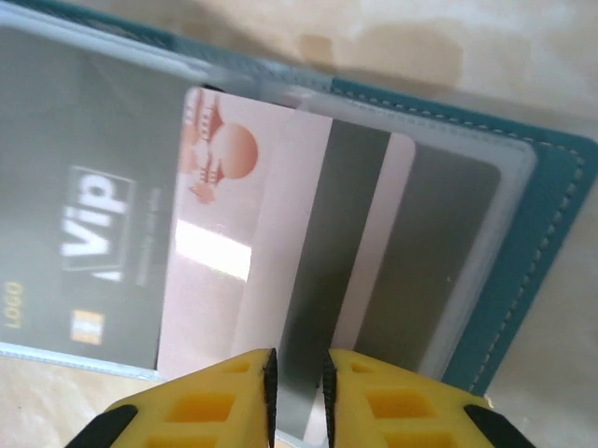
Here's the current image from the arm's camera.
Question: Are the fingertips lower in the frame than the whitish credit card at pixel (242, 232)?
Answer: yes

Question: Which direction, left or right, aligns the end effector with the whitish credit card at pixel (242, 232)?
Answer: left

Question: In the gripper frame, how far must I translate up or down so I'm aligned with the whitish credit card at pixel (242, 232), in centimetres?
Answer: up 3.2 cm

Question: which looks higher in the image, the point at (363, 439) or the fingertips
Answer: the fingertips

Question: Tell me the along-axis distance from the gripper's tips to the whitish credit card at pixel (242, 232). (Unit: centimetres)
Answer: 1.2 cm

